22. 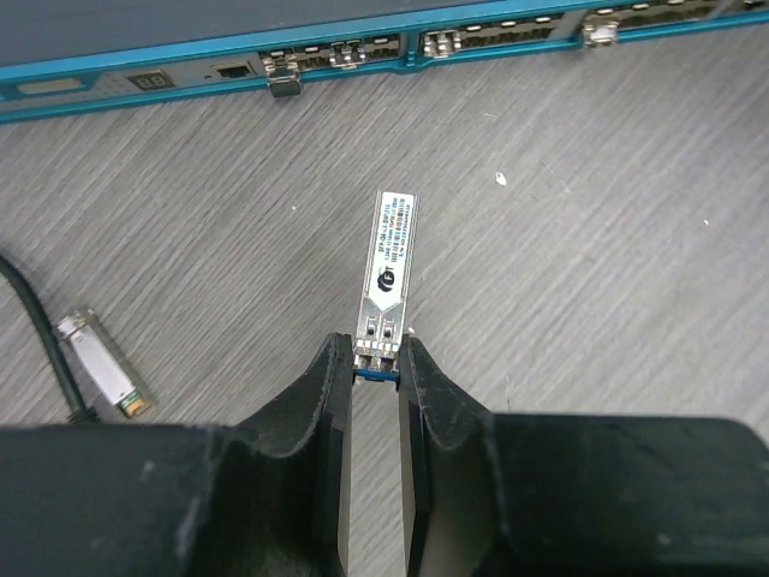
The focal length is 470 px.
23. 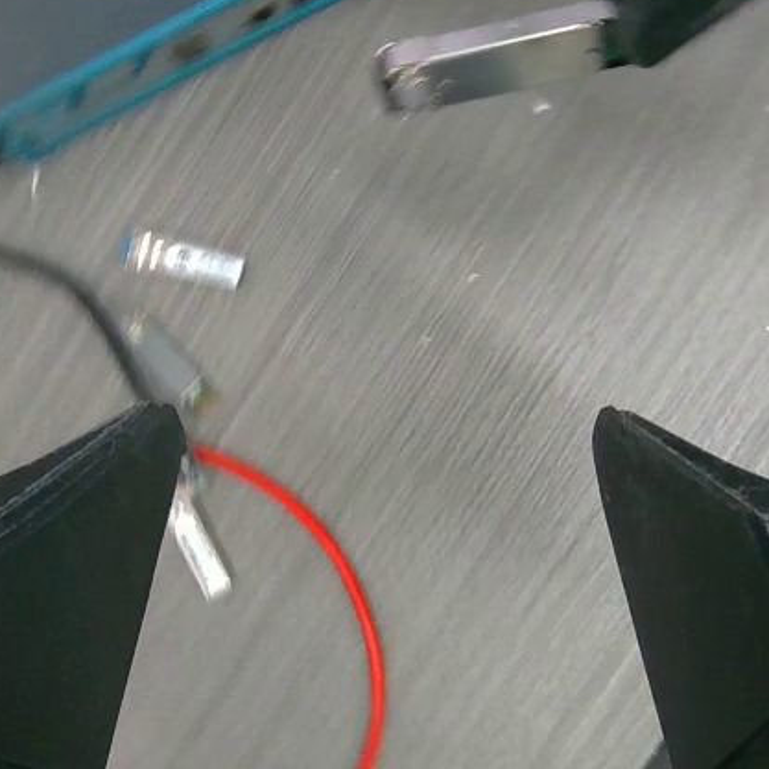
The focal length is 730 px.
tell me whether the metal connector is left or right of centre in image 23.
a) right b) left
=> a
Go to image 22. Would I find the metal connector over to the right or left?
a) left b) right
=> a
